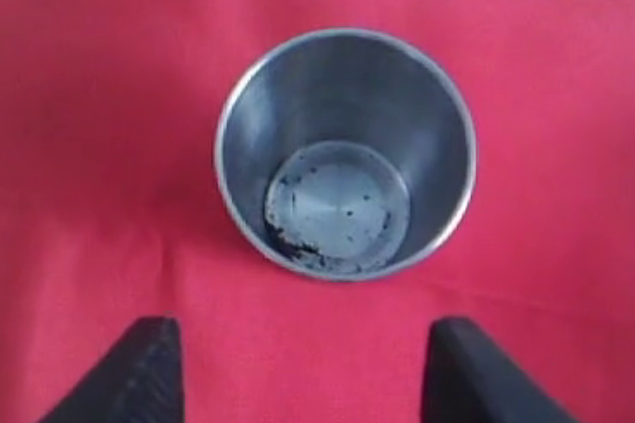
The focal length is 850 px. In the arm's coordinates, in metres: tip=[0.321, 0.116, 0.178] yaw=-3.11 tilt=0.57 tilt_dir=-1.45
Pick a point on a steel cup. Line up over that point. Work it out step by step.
Steel cup: pixel (345, 156)
Going straight down, the gripper lands at: (321, 345)
Offset right in the image ≈ 0.009 m
Offset up in the image ≈ 0.071 m
Image right, in the arm's axes = (cos(yaw), sin(yaw)) = (cos(-3.11), sin(-3.11)) = (-1.000, -0.032)
Image up, in the arm's axes = (-sin(yaw), cos(yaw)) = (0.032, -1.000)
Move = offset right × image right + offset up × image up = 0.009 × (-1.000, -0.032) + 0.071 × (0.032, -1.000) = (-0.007, -0.071) m
Goal = tip + move = (0.321, 0.116) + (-0.007, -0.071) = (0.314, 0.045) m
Length of the move = √((-0.007)² + (-0.071)²) = 0.071 m
Lined up to begin with (within 0.02 m)? 0.071 ≥ 0.02, so no
